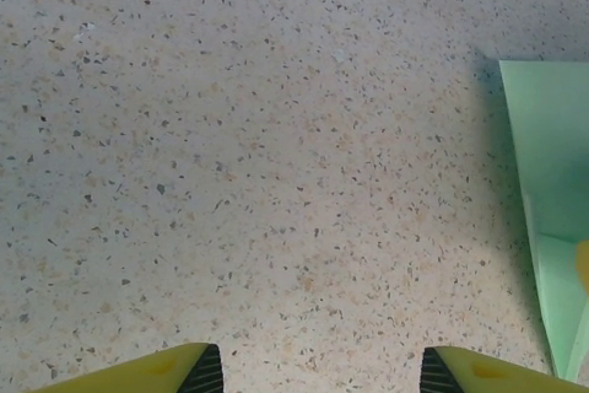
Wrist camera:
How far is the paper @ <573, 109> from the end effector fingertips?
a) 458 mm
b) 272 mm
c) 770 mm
b
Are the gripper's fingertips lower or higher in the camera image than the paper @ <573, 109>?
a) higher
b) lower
b
